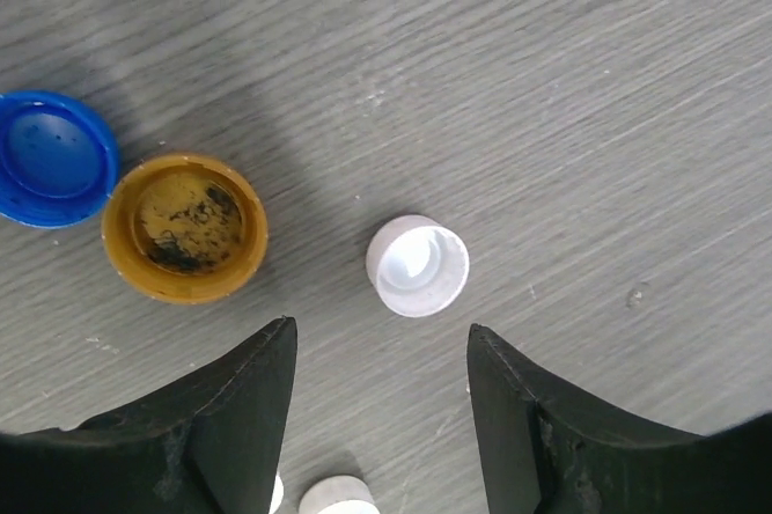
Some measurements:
Operator: Is the list [the orange cap at (183, 213), the white cap at (416, 254)] already sorted by image x from largest to smallest, with x growing rightward? Return JSON.
Robot: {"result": "no"}
Operator: Which object has less sideways clearance from the picture's right border, the orange cap at (183, 213) or the white cap at (416, 254)? Return JSON.
Robot: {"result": "the white cap"}
